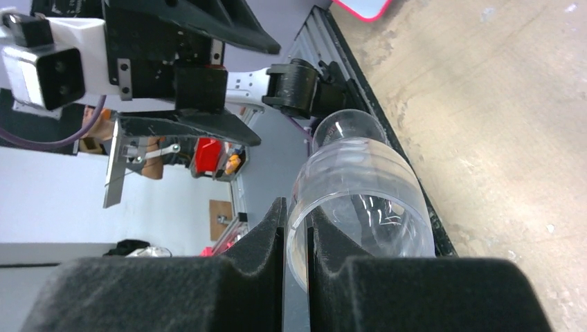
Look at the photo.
What's the camera depth reading for pixel (89, 173)? (Unit: centimeters) Tell me briefly.
Maybe 252.2 centimetres.
Compute the norm of the vector from pixel (89, 173) to pixel (533, 115). (Unit: centimeters) Answer in a sentence.
It's about 300.0 centimetres.
Pixel (95, 71) and pixel (50, 240): which of them is farther from the lens? Tell me briefly.
Pixel (50, 240).
